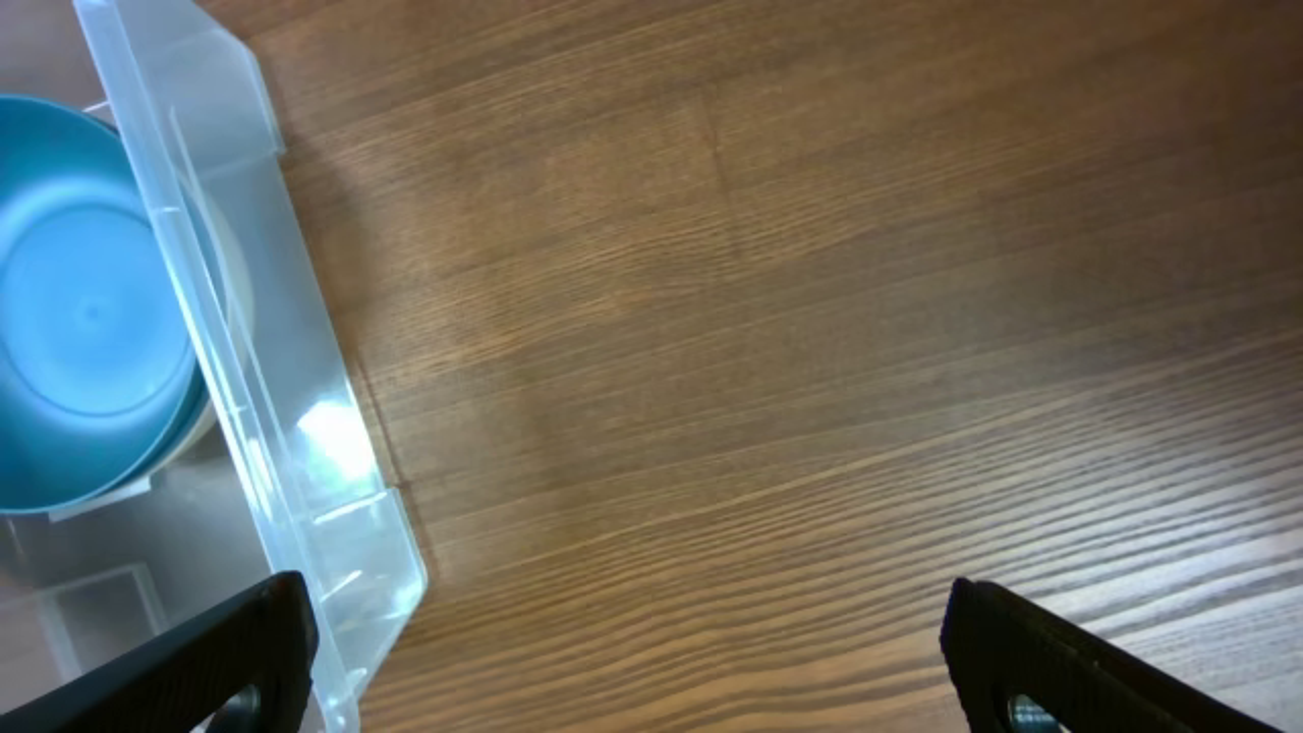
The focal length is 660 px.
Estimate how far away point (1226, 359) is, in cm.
35.4
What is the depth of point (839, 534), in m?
0.372
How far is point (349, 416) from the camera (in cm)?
37.4
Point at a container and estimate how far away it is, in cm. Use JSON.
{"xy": [269, 501], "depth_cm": 27.5}
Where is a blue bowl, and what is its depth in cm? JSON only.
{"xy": [102, 379], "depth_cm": 36.9}
